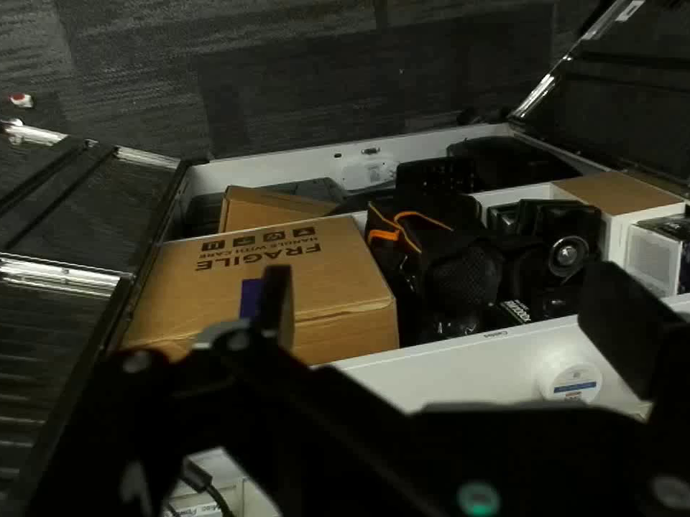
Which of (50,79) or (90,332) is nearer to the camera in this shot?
(90,332)

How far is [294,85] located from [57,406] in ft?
3.53

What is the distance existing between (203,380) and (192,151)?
4.440ft

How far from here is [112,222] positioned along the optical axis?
81.1 centimetres

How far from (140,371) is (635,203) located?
788mm

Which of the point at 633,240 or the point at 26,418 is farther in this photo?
the point at 633,240

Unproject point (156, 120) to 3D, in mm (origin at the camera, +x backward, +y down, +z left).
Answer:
(-1343, -346, 473)

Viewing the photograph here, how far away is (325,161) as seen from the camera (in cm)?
121.7

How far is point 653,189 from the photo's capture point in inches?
30.94

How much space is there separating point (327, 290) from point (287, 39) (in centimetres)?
87.8

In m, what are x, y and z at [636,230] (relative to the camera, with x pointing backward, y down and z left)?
(-0.707, -0.039, -0.397)

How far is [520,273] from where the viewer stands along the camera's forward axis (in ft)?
2.28

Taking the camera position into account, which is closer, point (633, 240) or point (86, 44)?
point (633, 240)

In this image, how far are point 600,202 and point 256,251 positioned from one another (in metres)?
0.51

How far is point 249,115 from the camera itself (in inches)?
53.63

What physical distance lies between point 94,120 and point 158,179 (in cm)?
41.5

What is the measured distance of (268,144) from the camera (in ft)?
4.57

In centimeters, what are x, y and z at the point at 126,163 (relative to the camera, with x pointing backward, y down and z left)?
(-111.7, -19.9, 45.6)

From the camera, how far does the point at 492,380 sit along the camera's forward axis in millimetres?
583

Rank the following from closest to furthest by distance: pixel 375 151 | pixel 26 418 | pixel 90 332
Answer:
pixel 26 418
pixel 90 332
pixel 375 151

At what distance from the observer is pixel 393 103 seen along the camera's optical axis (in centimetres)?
140.0

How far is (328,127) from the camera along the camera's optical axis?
1.40 m

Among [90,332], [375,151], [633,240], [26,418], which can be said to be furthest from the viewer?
[375,151]
